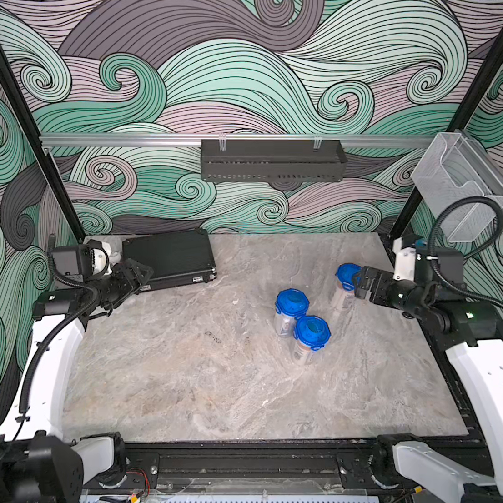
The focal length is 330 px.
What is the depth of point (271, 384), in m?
0.879
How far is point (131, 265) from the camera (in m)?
0.698
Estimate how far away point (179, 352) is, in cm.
94.3
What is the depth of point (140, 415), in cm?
83.2
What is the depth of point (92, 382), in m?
0.885
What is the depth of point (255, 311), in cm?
103.5
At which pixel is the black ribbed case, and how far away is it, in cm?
(181, 258), 113.4 cm
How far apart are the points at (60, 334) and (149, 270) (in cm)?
29.6
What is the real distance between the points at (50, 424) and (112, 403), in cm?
47.4
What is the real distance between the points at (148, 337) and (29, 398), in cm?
55.6
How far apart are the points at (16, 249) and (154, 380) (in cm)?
51.7
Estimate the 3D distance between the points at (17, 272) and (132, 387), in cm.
44.6
